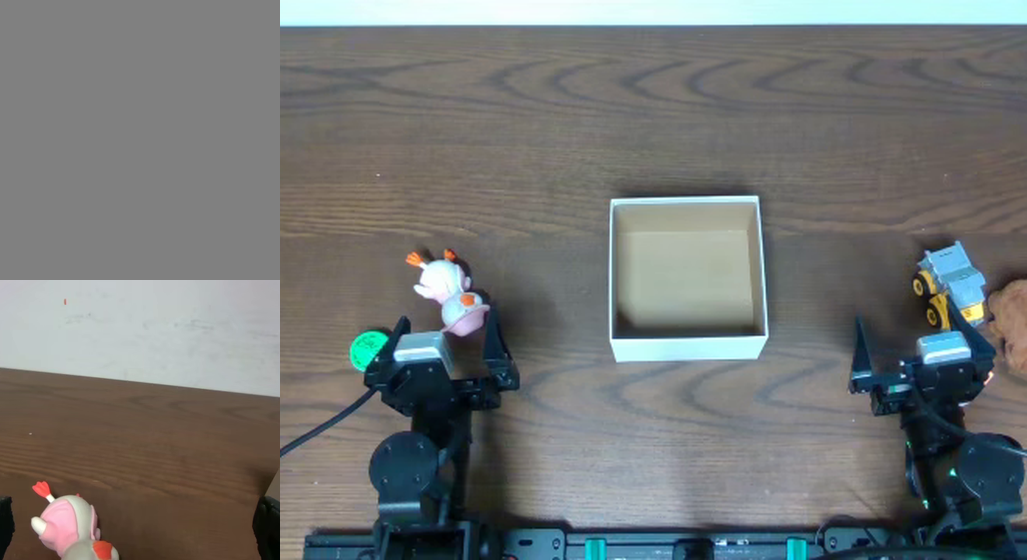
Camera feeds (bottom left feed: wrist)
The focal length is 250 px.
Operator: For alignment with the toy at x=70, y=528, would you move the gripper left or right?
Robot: Left.
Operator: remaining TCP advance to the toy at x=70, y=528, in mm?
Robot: 85 mm.
